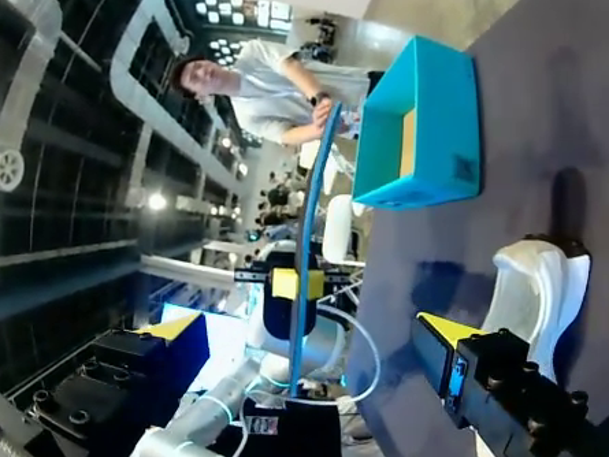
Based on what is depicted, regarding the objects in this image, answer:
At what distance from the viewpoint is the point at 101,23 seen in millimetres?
2954

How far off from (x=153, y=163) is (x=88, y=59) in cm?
309.6

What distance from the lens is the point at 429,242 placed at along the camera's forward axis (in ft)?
1.952

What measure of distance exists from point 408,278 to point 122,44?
5.861m

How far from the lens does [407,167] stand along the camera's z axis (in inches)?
29.69

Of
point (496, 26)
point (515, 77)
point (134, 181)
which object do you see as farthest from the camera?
point (134, 181)

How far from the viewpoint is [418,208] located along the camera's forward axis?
2.186 ft

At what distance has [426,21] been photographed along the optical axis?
2148 millimetres

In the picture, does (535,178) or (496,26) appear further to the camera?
(496,26)

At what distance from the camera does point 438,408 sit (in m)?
0.419

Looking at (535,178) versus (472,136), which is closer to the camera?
(535,178)

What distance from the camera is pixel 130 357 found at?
0.065m

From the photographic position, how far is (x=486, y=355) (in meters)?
0.065

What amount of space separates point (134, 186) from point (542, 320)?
667.5cm

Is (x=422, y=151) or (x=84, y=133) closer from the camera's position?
(x=422, y=151)

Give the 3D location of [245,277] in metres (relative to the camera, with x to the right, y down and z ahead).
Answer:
(-0.068, 0.057, 0.326)

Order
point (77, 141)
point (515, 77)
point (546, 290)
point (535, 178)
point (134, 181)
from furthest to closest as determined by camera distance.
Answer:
point (134, 181) > point (77, 141) > point (515, 77) > point (535, 178) > point (546, 290)

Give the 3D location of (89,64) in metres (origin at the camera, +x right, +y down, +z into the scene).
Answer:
(-3.578, -2.609, 3.165)

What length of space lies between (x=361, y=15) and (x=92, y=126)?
5.695 meters

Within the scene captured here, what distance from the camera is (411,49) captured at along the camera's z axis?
470mm

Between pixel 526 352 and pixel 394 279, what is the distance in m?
0.713

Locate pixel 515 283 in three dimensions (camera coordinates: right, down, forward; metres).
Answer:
(0.229, 0.064, 0.249)

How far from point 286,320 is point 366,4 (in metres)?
6.187
